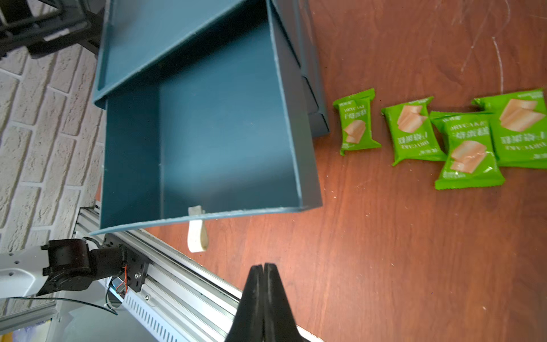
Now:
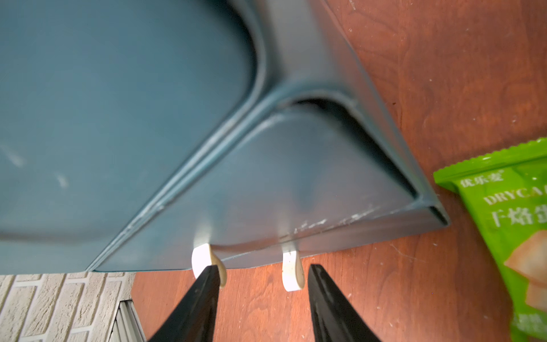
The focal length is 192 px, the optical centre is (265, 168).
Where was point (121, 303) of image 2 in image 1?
[82, 209]
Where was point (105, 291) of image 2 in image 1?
[64, 198]
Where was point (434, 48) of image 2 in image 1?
[347, 43]
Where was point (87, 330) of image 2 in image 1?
[48, 229]
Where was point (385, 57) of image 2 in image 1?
[327, 40]
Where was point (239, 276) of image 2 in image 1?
hidden
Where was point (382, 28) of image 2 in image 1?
[329, 21]
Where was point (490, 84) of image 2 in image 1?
[359, 67]
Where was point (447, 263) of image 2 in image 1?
[330, 136]
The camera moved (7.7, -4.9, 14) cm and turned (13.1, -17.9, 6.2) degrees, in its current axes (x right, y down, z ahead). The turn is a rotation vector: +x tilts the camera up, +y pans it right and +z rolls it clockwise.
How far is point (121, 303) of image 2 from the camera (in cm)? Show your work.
Same point in image 1: (82, 209)
Lens distortion: small, but non-square pixels can throw off triangulation
Depth ≈ 57.2 cm
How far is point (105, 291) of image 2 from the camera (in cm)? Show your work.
Same point in image 1: (64, 198)
Lens distortion: small, but non-square pixels can throw off triangulation
Depth ≈ 55.5 cm
